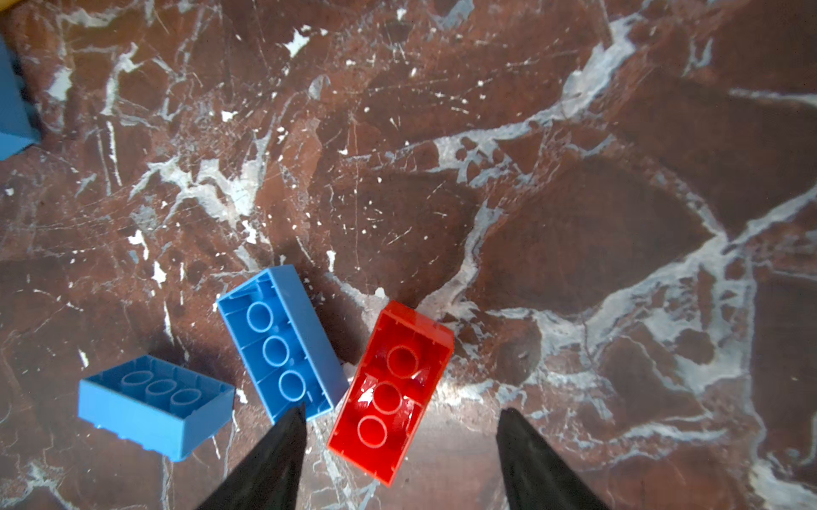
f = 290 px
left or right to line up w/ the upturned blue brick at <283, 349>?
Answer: left
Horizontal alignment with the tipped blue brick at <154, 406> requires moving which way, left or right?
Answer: left
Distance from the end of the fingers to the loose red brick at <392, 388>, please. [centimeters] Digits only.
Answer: 2.6
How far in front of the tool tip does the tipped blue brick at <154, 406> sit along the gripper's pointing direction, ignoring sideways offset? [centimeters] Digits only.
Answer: 3.2
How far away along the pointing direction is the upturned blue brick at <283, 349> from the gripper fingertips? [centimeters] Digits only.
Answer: 4.1
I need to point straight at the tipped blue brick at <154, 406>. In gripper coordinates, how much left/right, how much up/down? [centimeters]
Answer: left 11.4, down 3.3
